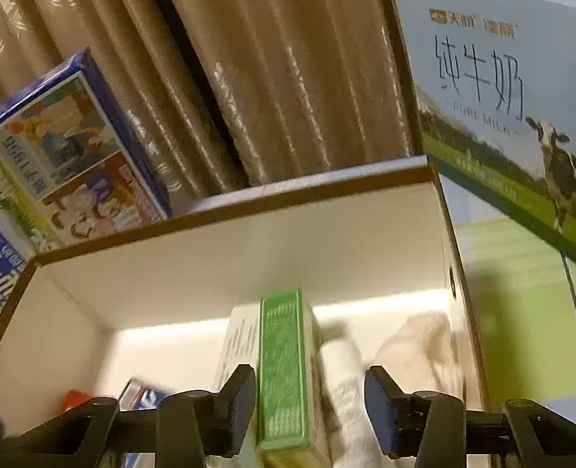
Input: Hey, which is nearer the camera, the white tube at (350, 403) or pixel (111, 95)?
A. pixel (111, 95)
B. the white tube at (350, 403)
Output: B
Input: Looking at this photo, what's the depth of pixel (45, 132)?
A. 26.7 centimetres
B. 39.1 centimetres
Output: B
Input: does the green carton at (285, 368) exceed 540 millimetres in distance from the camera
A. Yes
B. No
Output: B
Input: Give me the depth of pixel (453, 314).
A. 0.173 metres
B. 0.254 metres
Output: B
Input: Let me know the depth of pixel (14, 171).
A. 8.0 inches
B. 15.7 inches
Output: B
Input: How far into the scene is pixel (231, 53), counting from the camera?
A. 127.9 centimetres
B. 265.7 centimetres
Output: A
